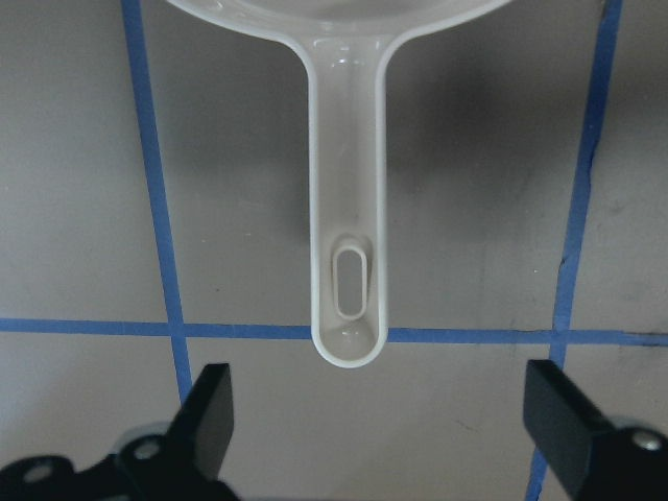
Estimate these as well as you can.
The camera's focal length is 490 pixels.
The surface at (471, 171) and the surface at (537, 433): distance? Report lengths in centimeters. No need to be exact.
About 16 centimeters, straight-line.

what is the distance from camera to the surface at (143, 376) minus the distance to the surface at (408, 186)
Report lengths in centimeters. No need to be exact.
Something like 5 centimeters.

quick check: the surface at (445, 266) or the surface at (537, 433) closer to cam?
That would be the surface at (537, 433).

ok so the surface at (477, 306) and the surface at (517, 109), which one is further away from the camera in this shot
It would be the surface at (477, 306).

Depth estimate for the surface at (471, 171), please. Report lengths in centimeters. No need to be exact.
Estimated at 27 centimeters.

